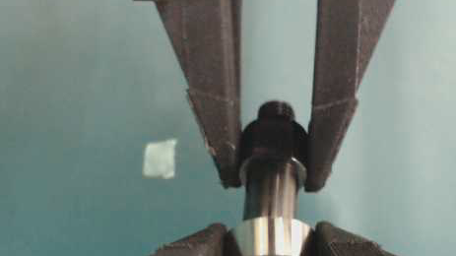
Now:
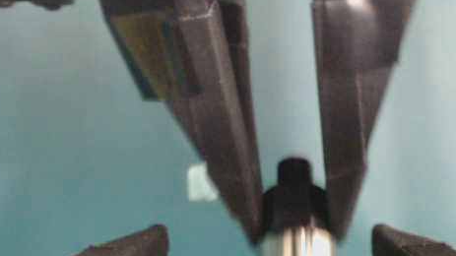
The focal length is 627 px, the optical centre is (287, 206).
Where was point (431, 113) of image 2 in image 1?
[399, 122]
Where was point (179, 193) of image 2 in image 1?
[134, 168]
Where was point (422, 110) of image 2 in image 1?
[390, 118]
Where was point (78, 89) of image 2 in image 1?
[40, 50]
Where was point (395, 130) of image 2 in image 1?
[362, 134]
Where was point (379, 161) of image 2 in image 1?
[344, 162]
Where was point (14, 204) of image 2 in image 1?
out of view
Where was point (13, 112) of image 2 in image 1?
out of view
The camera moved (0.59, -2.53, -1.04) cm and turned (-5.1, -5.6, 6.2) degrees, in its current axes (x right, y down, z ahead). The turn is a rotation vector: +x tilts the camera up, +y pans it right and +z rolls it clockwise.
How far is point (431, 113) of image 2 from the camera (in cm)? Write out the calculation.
Same point in image 1: (399, 122)
Lens distortion: small
Without the rotation = (399, 122) rotated by (5.1, 5.6, -6.2) degrees = (453, 46)
Parallax in y = 46 - 113 = -67 px
Pixels from centre = 46 - 206 = -160 px
Depth = (focal length * move down - pixels from centre * move ahead) / parallax = (627 * (-2.53) - (-160) * (-1.04)) / (-67) = (-1586.31 - 166.4) / (-67) = -1752.71 / (-67) = 26.2 cm
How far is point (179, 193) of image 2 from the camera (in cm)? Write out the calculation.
Same point in image 1: (134, 168)
Lens distortion: small
Without the rotation = (134, 168) rotated by (5.1, 5.6, -6.2) degrees = (190, 126)
Parallax in y = 126 - 193 = -67 px
Pixels from centre = 126 - 206 = -80 px
Depth = (focal length * move down - pixels from centre * move ahead) / parallax = (627 * (-2.53) - (-80) * (-1.04)) / (-67) = (-1586.31 - 83.2) / (-67) = -1669.51 / (-67) = 24.9 cm
